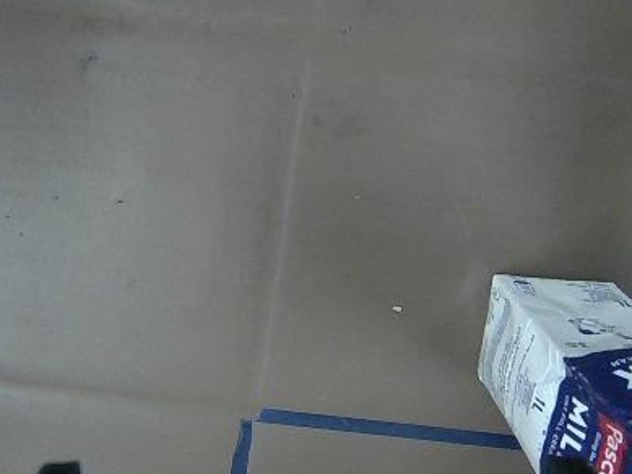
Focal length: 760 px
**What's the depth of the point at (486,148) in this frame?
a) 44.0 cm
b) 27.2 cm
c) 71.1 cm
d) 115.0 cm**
a) 44.0 cm

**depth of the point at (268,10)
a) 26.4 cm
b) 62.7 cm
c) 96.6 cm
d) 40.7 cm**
d) 40.7 cm

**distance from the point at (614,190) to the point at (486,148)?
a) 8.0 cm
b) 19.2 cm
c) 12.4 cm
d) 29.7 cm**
a) 8.0 cm

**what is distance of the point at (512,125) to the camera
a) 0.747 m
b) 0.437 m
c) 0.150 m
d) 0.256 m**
b) 0.437 m

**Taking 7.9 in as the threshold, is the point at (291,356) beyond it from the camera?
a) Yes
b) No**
a) Yes

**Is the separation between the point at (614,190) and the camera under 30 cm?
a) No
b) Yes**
a) No

